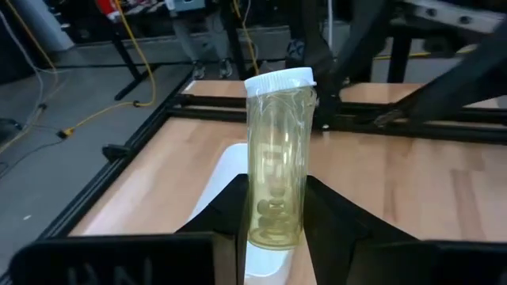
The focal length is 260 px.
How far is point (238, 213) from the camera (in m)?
0.071
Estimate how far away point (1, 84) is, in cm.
391.2
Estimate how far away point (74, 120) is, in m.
2.708
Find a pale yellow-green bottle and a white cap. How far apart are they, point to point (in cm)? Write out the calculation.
Pale yellow-green bottle: at (280, 92), depth ~ 9.3 cm
White cap: at (291, 78), depth ~ 9.2 cm
Difference across the image ~ 0.6 cm
Depth difference = 9.3 - 9.2 = 0.1 cm
Total distance = sqrt(difference across the image**2 + depth difference**2) = sqrt(0.6**2 + 0.1**2) = 0.6 cm
